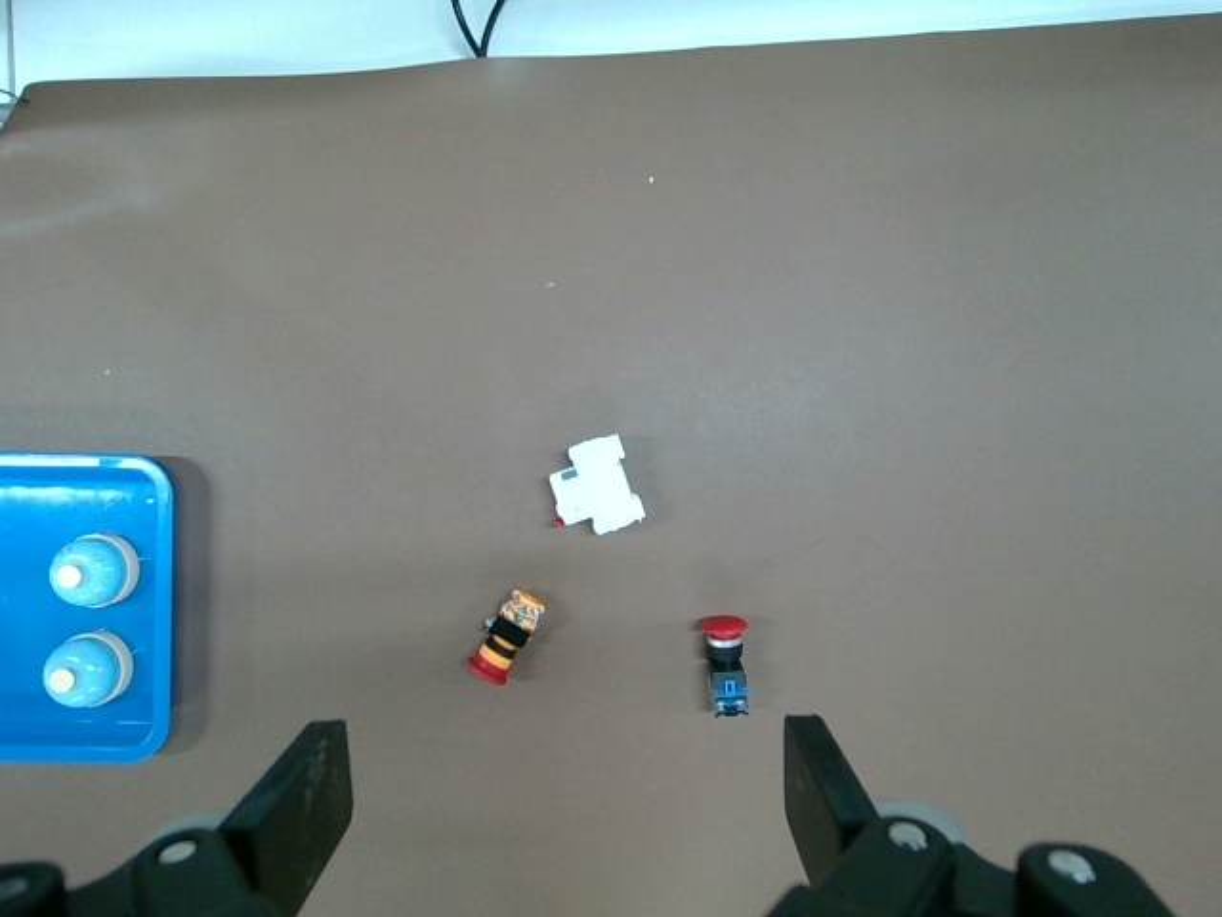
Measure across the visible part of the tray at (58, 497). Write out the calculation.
Actual size ≈ 26.2 cm
Edge pixels: (86, 455), (86, 761)
Apparent size = 761 - 455 = 306 px
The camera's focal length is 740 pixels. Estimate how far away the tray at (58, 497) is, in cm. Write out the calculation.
Depth = focal length × actual size / apparent size = 740 × 26.2 / 306 = 63.4 cm
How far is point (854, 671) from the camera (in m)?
0.648
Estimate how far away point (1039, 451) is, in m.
0.645
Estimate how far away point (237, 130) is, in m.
0.657
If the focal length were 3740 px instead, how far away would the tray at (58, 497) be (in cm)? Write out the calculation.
Depth = focal length × actual size / apparent size = 3740 × 26.2 / 306 = 320.2 cm
